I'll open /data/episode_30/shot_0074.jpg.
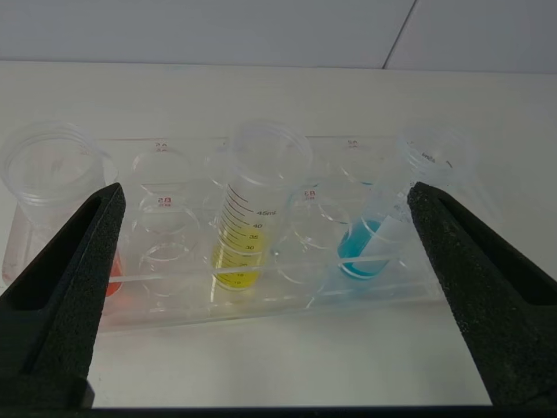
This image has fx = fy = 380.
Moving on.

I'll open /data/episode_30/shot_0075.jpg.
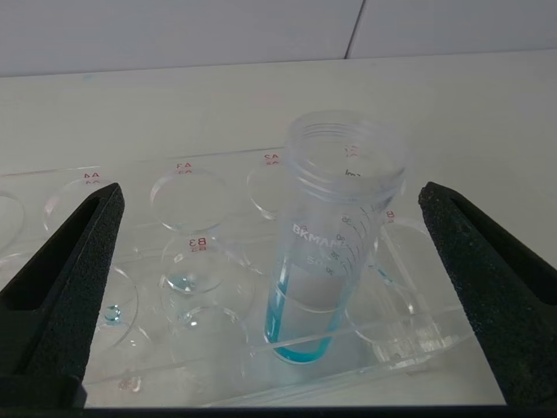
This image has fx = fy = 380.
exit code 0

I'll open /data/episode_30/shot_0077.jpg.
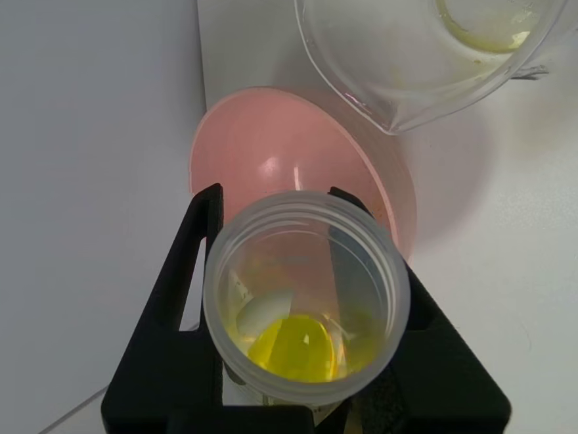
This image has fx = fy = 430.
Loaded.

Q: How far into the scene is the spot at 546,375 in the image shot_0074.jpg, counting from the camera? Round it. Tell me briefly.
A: About 7 centimeters from the camera.
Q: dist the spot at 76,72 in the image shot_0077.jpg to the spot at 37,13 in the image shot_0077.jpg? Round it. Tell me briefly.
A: 4 centimeters or so.
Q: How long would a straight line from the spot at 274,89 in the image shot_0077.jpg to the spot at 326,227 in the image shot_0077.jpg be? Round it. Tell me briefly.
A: About 13 centimeters apart.
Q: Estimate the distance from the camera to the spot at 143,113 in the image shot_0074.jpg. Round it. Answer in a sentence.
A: It's 31 centimeters away.
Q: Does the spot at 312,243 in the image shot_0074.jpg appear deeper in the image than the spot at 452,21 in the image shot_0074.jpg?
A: No
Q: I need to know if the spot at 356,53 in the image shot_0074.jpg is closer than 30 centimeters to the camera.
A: No
